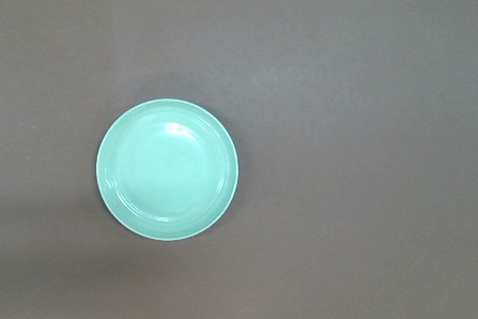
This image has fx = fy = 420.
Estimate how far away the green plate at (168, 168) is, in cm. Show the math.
Real size ≈ 20.0 cm
Opposite edges: (95, 169), (239, 169)
Size in the image = 239 - 95 = 144 px
Depth = focal length * real size / size in the image = 420 * 20.0 / 144 = 58.3 cm
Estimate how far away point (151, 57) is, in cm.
57.7
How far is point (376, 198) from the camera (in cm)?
60.6
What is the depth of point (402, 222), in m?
0.612
